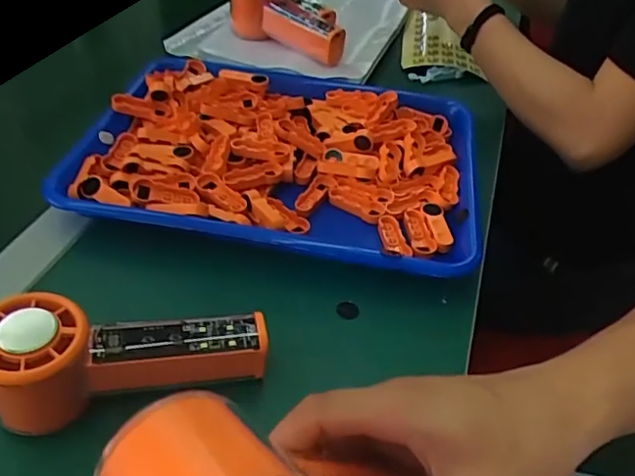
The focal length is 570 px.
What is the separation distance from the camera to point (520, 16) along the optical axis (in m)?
0.830

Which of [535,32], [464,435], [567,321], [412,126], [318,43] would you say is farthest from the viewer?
[535,32]

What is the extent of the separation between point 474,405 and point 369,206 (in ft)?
0.848

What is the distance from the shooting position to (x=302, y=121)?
528 mm

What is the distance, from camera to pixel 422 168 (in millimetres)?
490

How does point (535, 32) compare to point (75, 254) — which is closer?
point (75, 254)

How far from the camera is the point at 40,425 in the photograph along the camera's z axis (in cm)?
30.7

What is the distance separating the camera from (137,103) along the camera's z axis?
19.01 inches

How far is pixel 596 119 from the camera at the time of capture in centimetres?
50.8

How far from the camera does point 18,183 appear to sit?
1.075 meters

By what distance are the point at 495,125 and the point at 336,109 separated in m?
0.229

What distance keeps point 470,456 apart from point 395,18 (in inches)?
27.47

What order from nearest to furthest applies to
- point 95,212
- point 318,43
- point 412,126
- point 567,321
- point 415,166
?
point 95,212 → point 415,166 → point 412,126 → point 318,43 → point 567,321

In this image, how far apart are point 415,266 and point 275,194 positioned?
0.131 m

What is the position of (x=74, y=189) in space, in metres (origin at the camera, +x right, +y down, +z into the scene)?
(-0.181, -0.036, 0.424)

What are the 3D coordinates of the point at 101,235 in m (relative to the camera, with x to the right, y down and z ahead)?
(-0.158, -0.002, 0.414)

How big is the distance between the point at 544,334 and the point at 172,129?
54.3cm

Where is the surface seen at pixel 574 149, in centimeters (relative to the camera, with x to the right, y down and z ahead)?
(24.1, -8.3, 53.1)

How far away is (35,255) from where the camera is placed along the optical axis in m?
0.423

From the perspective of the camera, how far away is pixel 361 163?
1.602 feet

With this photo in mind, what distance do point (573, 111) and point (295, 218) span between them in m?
0.284

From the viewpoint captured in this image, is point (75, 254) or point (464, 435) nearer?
point (464, 435)

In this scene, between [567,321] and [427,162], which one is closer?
[427,162]
